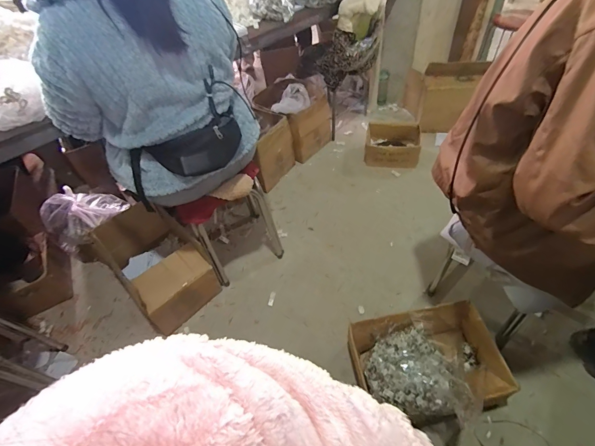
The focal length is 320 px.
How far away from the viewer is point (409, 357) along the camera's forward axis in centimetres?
92.1

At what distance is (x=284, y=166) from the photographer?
5.619ft

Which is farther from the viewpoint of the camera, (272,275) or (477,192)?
(272,275)

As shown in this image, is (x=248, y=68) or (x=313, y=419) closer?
(x=313, y=419)

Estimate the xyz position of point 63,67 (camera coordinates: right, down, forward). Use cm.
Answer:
(-49.7, -33.1, 67.7)

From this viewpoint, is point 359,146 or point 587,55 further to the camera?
point 359,146

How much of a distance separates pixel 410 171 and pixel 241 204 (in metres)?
0.92

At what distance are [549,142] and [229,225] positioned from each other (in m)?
1.26

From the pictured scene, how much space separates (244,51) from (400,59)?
3.835 ft

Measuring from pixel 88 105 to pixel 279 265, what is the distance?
2.883 ft

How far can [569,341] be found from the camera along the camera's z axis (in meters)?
1.09

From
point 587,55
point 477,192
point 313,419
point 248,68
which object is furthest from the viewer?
point 248,68

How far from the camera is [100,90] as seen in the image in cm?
72.3

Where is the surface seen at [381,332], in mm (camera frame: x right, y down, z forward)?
(274, 354, 1038)

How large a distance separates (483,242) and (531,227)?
106 mm

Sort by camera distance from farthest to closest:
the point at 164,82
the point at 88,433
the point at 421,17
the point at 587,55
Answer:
the point at 421,17 → the point at 164,82 → the point at 587,55 → the point at 88,433

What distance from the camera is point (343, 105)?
217.1 centimetres

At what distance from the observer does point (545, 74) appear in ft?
1.62

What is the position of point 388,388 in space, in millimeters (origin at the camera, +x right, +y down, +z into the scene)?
(248, 451, 873)

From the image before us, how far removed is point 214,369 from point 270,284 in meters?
1.16

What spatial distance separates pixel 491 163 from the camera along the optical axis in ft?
2.06

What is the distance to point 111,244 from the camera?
1.26 meters

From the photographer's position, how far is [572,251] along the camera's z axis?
2.109 ft
